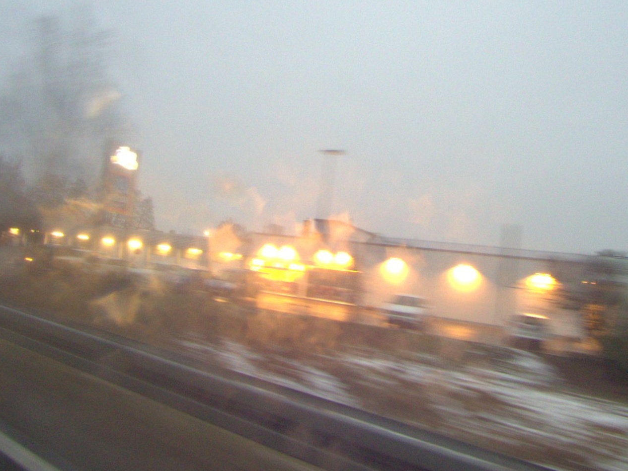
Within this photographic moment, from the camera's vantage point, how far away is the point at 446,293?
1299 inches

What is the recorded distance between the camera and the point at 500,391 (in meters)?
13.9

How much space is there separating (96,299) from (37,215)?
300 centimetres

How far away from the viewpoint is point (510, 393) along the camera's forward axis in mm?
13796

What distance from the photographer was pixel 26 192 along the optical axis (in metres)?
11.2

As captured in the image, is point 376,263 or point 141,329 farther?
point 376,263

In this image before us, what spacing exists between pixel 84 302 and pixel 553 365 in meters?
17.0

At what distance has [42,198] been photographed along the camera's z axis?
1170 cm

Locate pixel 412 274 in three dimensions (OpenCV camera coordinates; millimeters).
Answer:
(6993, 2680, 34356)

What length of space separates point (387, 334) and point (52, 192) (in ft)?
47.0

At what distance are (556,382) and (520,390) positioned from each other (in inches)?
120

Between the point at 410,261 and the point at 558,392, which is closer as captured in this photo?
the point at 558,392

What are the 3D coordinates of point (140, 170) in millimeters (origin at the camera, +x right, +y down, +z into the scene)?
(-10736, -3802, 31722)

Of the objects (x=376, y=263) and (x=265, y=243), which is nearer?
(x=376, y=263)

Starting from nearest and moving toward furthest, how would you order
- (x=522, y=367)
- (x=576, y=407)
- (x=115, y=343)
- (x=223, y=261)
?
1. (x=115, y=343)
2. (x=576, y=407)
3. (x=522, y=367)
4. (x=223, y=261)

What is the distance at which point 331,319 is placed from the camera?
928 inches

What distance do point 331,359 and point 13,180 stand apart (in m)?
9.44

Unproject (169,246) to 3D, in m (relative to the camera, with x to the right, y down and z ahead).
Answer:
(-17.85, 1.38, 62.24)

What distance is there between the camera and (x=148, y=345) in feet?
37.8

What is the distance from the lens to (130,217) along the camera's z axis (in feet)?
103

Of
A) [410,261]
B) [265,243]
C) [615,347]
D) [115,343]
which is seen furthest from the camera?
[265,243]

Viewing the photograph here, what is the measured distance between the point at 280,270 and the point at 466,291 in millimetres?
14867

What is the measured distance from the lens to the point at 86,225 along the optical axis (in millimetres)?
13509
